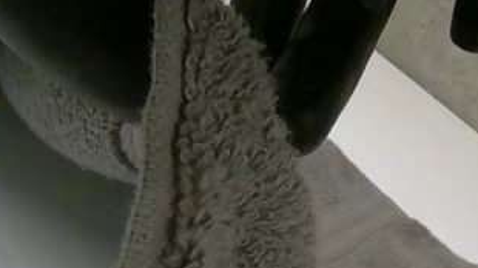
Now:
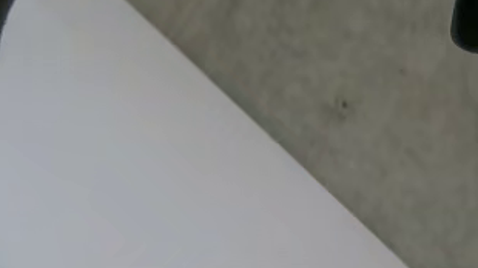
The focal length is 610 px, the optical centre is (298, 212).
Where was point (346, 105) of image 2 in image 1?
out of view
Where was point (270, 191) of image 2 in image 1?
[443, 148]
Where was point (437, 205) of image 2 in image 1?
out of view
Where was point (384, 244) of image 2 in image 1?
out of view
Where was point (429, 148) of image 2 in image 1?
out of view
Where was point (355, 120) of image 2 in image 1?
out of view
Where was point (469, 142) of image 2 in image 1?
out of view
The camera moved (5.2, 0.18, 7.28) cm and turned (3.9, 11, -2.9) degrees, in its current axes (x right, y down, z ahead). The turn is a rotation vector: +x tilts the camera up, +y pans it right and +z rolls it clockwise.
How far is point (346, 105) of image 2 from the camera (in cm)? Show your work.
Same point in image 1: out of view, so can't triangulate
Depth by eye ~ 61.1 cm
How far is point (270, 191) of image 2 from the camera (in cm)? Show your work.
Same point in image 1: (443, 148)
Lens distortion: small
Corrected for the turn = (443, 148) rotated by (-3.9, -11, 2.9) degrees = (325, 195)
Shift in x = 325 - 270 = 55 px
Pixels from centre = 325 - 298 = 27 px
Depth = (focal length * move right - pixels from centre * move ahead) / shift = (610 * 5.2 - 27 * 7.28) / 55 = (3172 - 196.56) / 55 = 2975.44 / 55 = 54.1 cm
